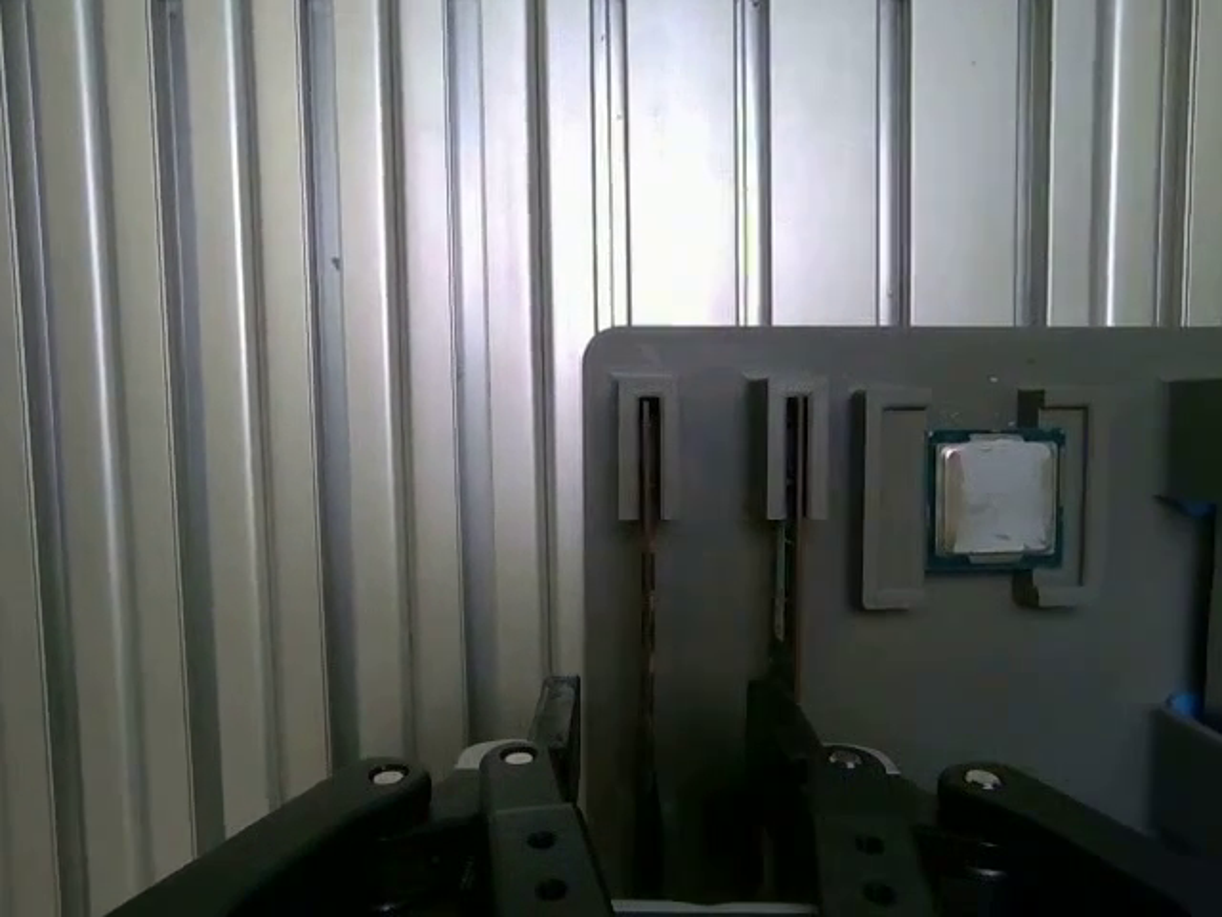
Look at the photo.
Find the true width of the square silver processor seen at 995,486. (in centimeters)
3 cm
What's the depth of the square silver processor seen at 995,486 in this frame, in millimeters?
193 mm
